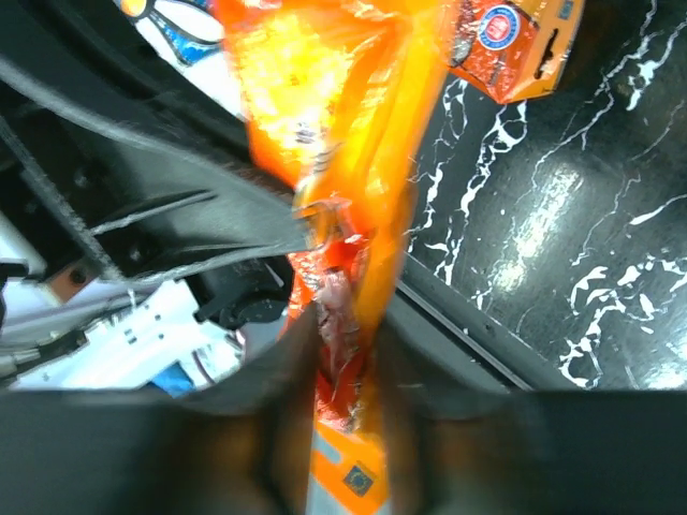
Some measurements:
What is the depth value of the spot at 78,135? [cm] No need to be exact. About 13 cm
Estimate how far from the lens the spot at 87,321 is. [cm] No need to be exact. About 66 cm
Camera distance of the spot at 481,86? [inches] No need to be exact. About 11 in
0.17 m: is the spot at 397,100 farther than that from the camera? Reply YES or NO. NO
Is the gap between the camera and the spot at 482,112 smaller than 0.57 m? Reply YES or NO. YES
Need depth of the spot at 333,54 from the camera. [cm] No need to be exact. About 9 cm
